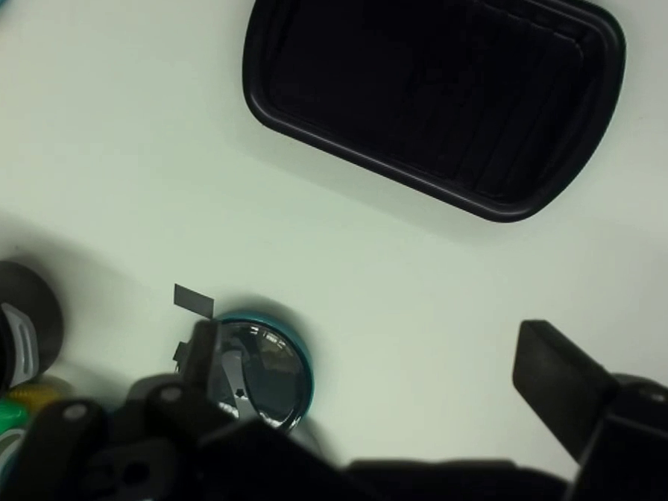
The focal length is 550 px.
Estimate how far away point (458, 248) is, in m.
0.429
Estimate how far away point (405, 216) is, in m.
0.430
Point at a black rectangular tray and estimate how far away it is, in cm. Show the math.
Location: (454, 92)
Opposite edges: (251, 110), (613, 110)
Span in pixels = 613 - 251 = 362 px
Real span: about 24.9 cm
Distance from the camera = focal length * real span / span in pixels = 550 * 24.9 / 362 = 37.8 cm
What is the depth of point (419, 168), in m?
0.411
